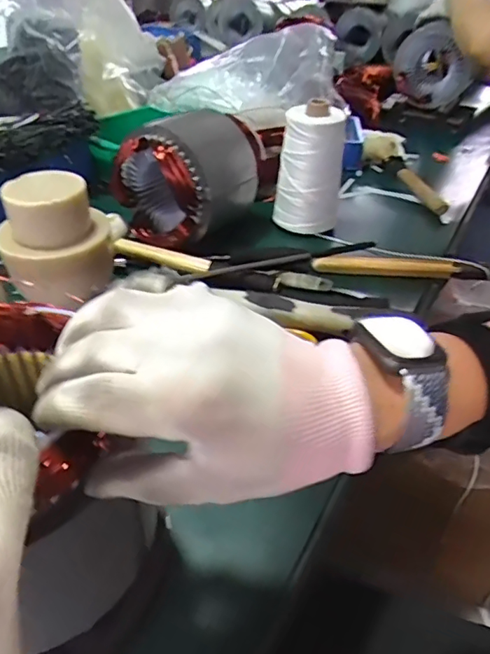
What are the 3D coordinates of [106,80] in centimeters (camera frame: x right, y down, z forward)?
(-26.4, -47.0, 98.2)

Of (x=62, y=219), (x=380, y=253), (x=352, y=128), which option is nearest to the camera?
(x=62, y=219)

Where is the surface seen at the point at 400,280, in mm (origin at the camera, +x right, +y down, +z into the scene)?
(201, -60, 668)

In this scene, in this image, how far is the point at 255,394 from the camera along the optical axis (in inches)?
8.19

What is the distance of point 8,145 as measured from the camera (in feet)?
2.198

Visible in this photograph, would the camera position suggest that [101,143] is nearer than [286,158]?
No

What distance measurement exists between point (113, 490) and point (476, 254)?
1.242 m

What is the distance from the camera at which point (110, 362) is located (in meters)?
0.214

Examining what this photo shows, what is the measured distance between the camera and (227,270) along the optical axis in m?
0.616

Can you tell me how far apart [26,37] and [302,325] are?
2.046 feet

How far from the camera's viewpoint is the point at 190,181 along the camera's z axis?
0.610 m

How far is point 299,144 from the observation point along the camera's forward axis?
669 mm

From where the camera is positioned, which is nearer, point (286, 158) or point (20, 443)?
point (20, 443)

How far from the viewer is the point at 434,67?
140.2 centimetres

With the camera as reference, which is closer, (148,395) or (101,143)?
(148,395)

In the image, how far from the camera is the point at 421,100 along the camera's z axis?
47.62 inches

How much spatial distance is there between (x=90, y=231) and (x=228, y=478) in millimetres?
396

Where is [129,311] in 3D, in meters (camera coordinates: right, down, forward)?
(-0.050, -0.007, 0.226)

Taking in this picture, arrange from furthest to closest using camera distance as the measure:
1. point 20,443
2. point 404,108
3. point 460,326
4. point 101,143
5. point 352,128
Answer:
1. point 404,108
2. point 352,128
3. point 101,143
4. point 460,326
5. point 20,443

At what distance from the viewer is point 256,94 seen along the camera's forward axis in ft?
3.032

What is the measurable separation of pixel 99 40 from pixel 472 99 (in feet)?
3.250

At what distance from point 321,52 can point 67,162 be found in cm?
52.7

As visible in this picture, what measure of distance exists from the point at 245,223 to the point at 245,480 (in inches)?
22.77
